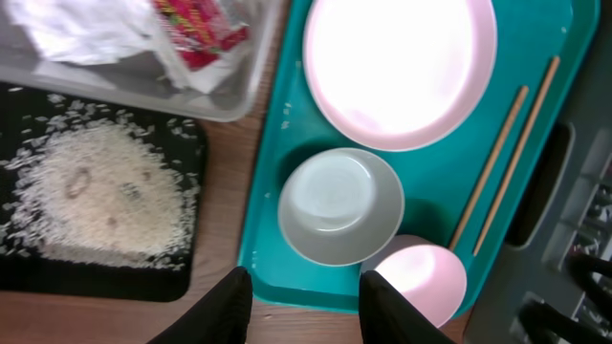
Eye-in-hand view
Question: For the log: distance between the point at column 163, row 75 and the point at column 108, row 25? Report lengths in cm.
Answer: 5.3cm

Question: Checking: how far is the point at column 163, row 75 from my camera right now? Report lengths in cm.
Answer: 27.5cm

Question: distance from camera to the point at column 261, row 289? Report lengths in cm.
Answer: 35.1cm

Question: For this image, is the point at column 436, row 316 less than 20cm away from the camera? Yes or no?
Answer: no

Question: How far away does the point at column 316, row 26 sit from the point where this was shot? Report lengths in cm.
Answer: 28.2cm

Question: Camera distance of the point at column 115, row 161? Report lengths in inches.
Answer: 11.6in

